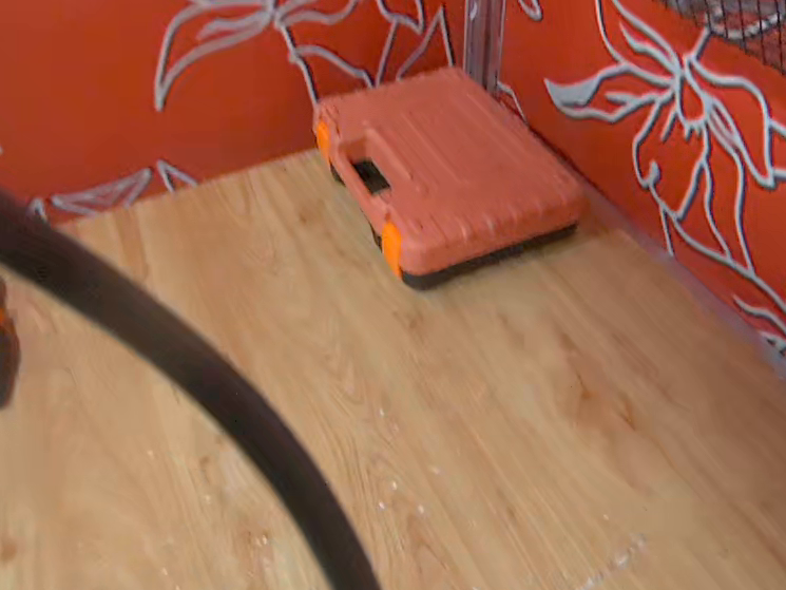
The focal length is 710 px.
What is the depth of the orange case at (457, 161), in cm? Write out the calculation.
True span ~ 19.5 cm
Opposite edges: (355, 200), (532, 134)
Span in pixels = sqrt((532 - 355)**2 + (200 - 134)**2) = 189 px
Distance = focal length * true span / span in pixels = 710 * 19.5 / 189 = 73.3 cm
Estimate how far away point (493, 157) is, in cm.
70.4
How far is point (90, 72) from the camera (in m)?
0.714
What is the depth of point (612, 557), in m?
0.481
